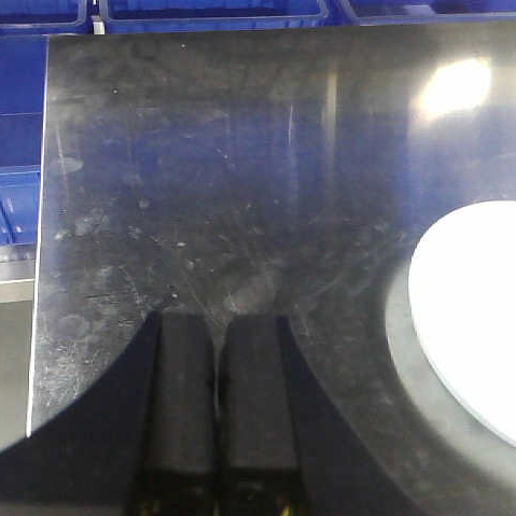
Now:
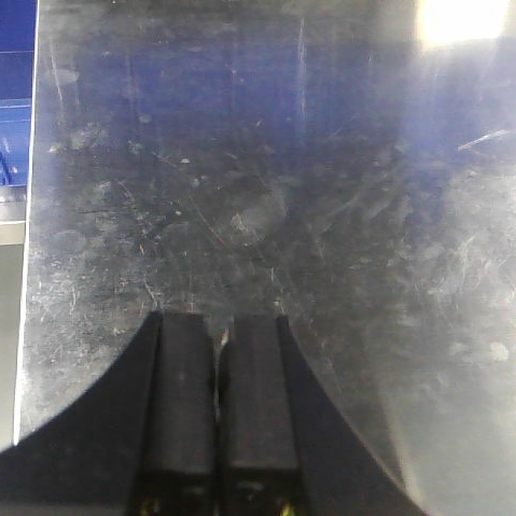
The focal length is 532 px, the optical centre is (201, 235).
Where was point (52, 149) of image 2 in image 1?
[58, 235]
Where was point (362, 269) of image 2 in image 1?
[346, 348]
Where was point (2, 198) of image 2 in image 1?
[6, 257]
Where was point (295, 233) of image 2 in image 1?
[284, 313]
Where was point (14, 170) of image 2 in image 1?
[18, 230]
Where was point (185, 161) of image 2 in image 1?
[181, 244]
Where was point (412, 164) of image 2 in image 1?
[391, 243]
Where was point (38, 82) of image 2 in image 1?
[45, 171]
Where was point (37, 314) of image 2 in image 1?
[43, 398]
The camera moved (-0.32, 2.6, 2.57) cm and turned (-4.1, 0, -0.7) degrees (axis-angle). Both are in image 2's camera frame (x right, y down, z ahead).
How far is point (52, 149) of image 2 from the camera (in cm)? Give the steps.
In image 1: (58, 235)
Lens distortion: small
Corrected for the turn = (58, 235) rotated by (4.1, 0, 0.7) degrees = (58, 195)
Parallax in y = 195 − 149 = 46 px
Pixels from centre = 195 − 235 = -40 px
Depth = (focal length × move down − pixels from centre × move ahead) / parallax = (532 × 2.6 − (-40) × 2.57) / 46 = (1383.2 − (-102.8)) / 46 = 1486 / 46 = 32.3 cm
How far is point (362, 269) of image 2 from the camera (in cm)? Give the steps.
In image 1: (346, 348)
Lens distortion: small
Corrected for the turn = (346, 348) rotated by (4.1, 0, 0.7) degrees = (343, 310)
Parallax in y = 310 − 269 = 41 px
Pixels from centre = 310 − 235 = 75 px
Depth = (focal length × move down − pixels from centre × move ahead) / parallax = (532 × 2.6 − 75 × 2.57) / 41 = (1383.2 − 192.75) / 41 = 1190.45 / 41 = 29.0 cm
